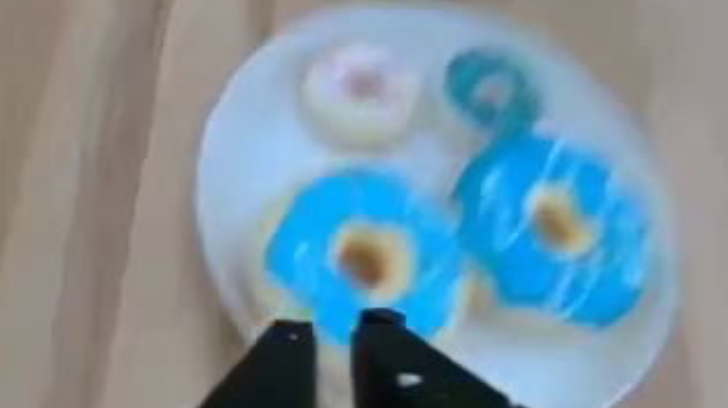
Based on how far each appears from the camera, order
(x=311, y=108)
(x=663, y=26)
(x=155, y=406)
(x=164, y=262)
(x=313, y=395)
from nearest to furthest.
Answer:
(x=313, y=395), (x=155, y=406), (x=164, y=262), (x=311, y=108), (x=663, y=26)

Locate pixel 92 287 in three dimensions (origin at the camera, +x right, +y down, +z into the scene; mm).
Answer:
(-101, 31, 270)

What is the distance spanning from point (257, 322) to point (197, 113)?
10.3cm

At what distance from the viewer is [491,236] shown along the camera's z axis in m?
0.289

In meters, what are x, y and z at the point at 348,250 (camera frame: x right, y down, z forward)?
(-0.006, 0.016, 0.270)

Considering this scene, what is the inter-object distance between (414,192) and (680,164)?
6.16 inches

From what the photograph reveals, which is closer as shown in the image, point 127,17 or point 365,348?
point 365,348

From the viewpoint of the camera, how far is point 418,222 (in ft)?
0.922

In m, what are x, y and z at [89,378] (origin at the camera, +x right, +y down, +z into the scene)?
(-0.096, 0.062, 0.256)

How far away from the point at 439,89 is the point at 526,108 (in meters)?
0.038

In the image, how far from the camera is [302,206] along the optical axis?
0.268 m

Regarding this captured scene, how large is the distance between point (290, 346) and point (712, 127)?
35.4 centimetres

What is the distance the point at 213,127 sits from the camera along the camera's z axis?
0.959ft

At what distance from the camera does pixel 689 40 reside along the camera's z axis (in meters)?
0.418

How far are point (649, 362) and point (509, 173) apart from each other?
8.7cm

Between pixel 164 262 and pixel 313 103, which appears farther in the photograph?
pixel 313 103

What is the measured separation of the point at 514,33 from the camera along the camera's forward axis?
0.359 meters

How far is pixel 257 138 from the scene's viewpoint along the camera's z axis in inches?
11.91

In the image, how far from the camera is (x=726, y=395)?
1.071 feet

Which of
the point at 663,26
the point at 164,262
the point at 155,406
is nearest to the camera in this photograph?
the point at 155,406

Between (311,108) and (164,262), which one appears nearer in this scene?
(164,262)

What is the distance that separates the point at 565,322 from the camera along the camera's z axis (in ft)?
0.951

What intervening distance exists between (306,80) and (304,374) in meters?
0.246
